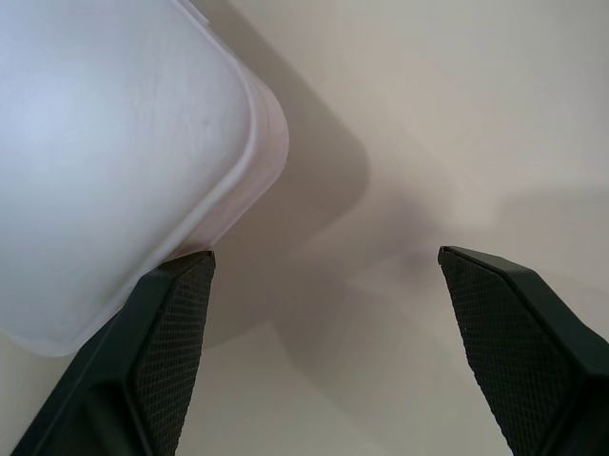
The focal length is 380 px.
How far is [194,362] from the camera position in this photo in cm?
8.0

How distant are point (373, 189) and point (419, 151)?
18mm

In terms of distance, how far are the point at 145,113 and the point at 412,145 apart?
77mm

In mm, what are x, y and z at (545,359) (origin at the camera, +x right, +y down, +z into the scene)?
(40, 22, 61)

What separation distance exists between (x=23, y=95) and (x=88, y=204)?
3.2 centimetres

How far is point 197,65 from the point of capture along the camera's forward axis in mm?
81

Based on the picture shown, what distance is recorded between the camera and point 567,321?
0.062m

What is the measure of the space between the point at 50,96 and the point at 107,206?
0.030m

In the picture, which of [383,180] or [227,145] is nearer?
[227,145]

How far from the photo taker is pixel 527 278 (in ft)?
0.231

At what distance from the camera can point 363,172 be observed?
118 mm

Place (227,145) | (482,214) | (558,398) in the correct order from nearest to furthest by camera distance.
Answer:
(558,398) → (227,145) → (482,214)

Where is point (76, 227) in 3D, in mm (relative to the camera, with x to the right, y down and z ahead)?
(-51, 0, 84)

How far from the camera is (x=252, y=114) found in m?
0.081

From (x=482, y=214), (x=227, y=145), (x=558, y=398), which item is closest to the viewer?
(x=558, y=398)

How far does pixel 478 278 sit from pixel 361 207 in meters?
0.045

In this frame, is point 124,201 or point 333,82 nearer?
point 124,201

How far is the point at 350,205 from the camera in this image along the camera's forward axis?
0.118 meters

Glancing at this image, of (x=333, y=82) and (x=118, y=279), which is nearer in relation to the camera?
(x=118, y=279)

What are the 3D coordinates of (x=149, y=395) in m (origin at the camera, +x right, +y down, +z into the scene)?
(-0.024, 0.027, 0.060)

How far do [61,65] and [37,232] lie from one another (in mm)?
40

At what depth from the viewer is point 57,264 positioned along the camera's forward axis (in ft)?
0.280

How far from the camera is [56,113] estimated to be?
0.087 meters
